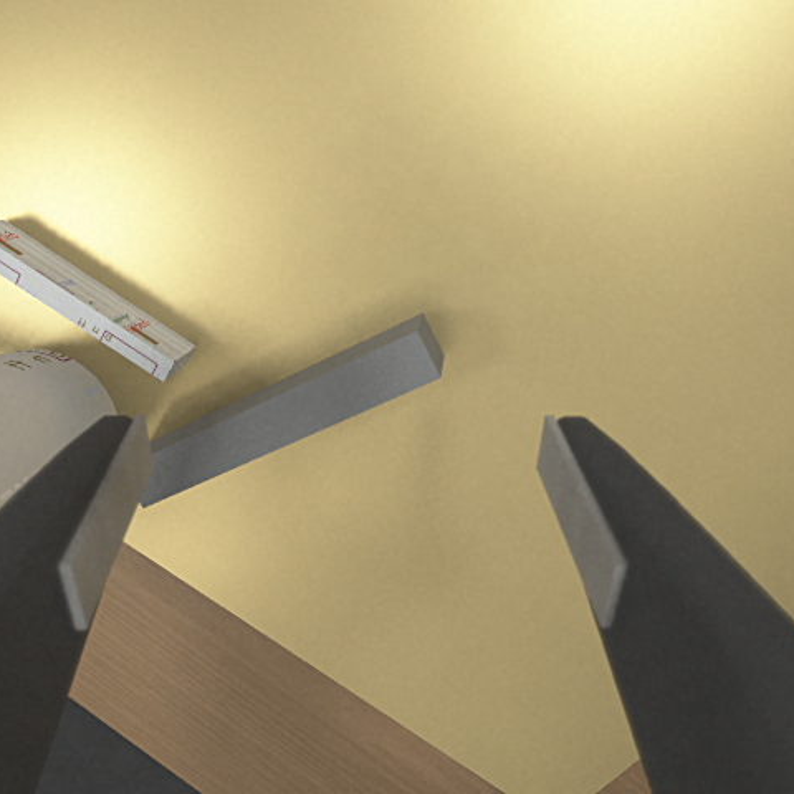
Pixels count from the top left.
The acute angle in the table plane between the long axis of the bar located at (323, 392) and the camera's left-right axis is 27 degrees.
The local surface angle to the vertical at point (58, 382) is 7 degrees.
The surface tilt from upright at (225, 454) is 90 degrees.
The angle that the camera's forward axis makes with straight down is 21 degrees.
